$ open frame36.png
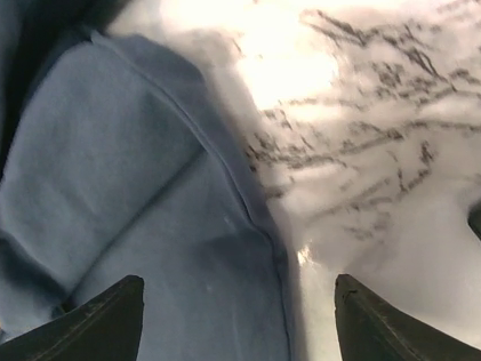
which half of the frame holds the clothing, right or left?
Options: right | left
left

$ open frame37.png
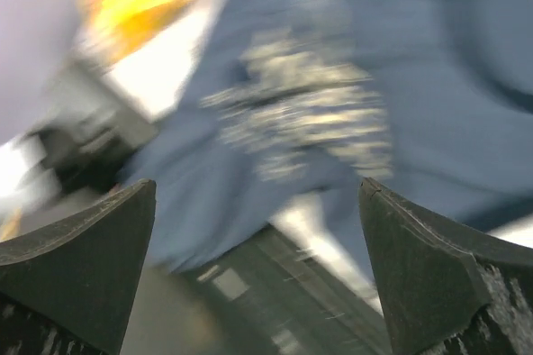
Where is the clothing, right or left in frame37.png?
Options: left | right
right

